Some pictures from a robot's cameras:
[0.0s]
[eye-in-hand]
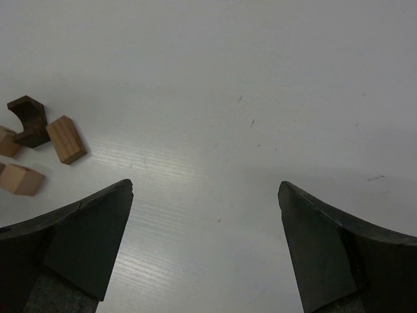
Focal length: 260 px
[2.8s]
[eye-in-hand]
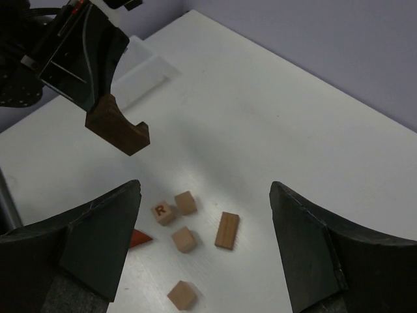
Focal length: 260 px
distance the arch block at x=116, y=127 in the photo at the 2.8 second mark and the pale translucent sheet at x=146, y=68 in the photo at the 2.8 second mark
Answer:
around 0.412 m
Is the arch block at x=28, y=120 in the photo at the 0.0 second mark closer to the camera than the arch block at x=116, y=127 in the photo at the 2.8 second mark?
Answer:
no
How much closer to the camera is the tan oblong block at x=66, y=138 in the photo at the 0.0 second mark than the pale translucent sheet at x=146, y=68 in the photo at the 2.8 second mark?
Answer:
0.285 m
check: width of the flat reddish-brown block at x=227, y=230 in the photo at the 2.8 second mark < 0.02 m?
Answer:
no
